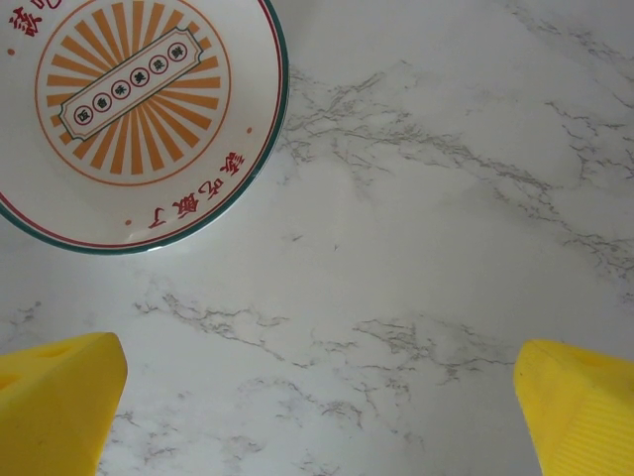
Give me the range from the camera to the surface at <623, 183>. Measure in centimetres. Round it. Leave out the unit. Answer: 24
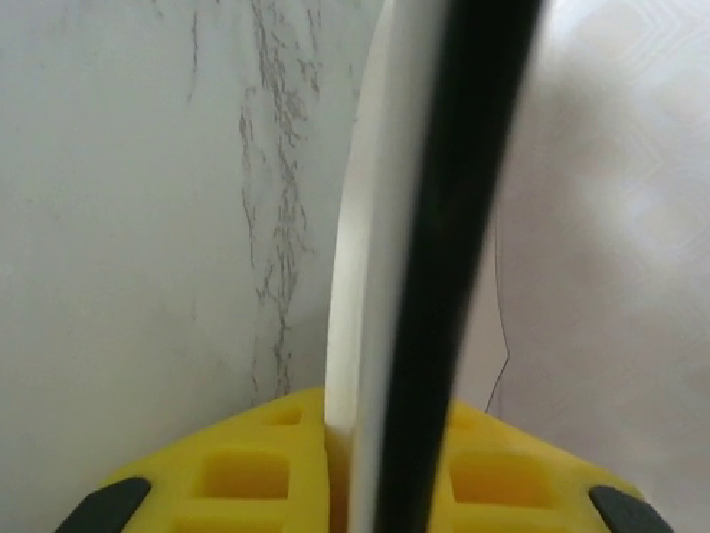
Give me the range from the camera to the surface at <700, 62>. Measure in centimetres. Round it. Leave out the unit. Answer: 25
